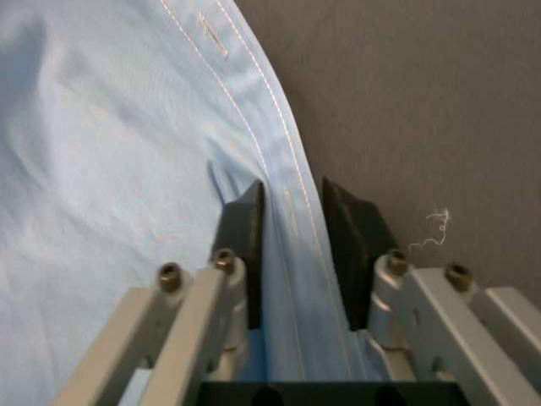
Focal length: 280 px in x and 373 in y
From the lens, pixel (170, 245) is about 6.2 in away.
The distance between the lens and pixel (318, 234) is 5.1 in.
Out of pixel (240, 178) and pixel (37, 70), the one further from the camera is pixel (37, 70).
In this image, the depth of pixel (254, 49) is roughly 5.7 in.
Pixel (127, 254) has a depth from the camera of 6.4 in.
